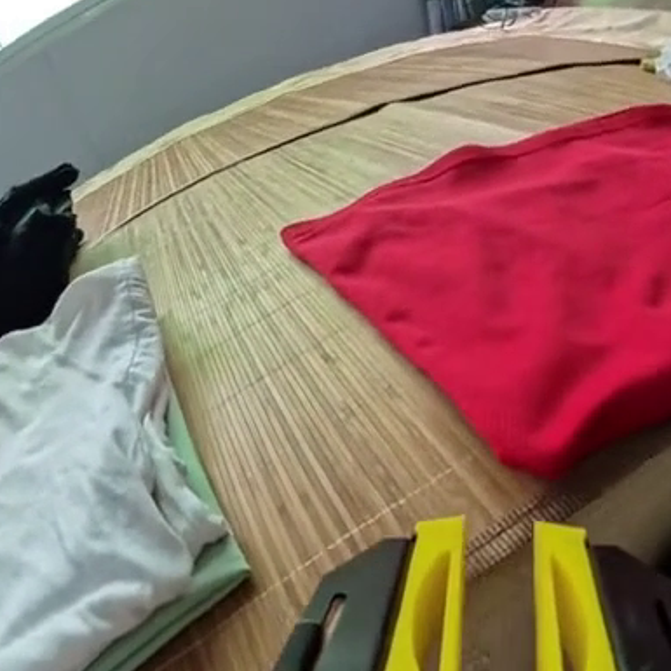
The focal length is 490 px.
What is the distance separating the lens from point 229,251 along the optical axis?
531 millimetres

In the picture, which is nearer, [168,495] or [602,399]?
[602,399]

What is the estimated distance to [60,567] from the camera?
8.64 inches

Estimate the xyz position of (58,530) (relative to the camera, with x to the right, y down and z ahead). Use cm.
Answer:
(-15.7, 8.7, 24.2)

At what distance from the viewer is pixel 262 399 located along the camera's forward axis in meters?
0.304

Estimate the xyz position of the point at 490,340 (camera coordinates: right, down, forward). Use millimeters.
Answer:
(79, 0, 253)

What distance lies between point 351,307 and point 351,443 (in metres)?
0.127

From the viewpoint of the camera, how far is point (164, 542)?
0.203 meters

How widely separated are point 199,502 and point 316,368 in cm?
11.4

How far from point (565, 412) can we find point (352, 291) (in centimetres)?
19.3

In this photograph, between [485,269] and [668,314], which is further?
[485,269]

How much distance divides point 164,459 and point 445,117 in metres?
0.640

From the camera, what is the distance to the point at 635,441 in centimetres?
18.6

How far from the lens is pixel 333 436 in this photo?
0.839 ft

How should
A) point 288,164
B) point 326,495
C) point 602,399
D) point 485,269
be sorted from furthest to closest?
point 288,164, point 485,269, point 326,495, point 602,399

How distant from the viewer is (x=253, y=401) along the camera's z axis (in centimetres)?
30.7

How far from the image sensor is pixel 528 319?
258 mm

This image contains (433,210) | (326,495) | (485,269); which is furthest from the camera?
(433,210)

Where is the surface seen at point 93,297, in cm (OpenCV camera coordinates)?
(-20.6, -4.6, 42.0)

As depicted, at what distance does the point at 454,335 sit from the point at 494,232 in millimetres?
120

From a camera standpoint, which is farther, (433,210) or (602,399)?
(433,210)

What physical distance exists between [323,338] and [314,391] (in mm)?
51

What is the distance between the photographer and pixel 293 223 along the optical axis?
1.596 ft
